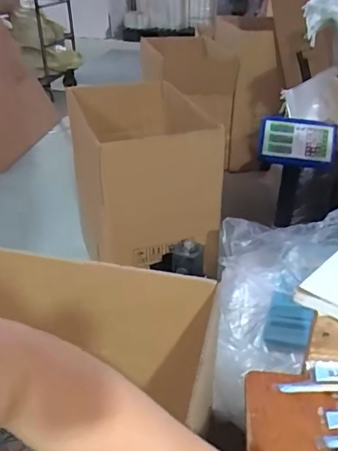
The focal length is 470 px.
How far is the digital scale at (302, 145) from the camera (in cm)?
150.3
